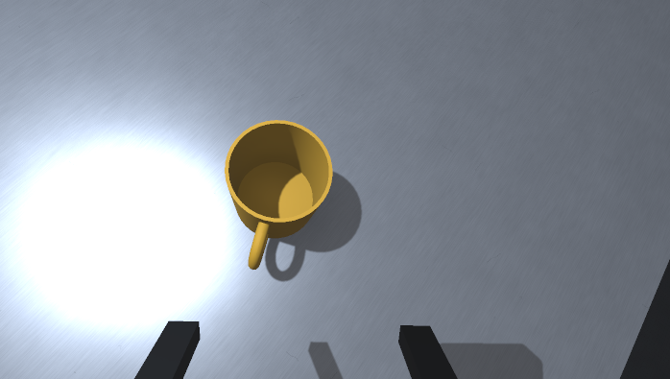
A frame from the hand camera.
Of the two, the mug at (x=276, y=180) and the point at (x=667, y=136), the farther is the point at (x=667, y=136).
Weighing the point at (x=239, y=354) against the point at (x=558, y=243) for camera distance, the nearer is the point at (x=239, y=354).
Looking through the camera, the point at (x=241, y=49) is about 0.403 meters away.
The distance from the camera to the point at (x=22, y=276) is 0.293 meters.
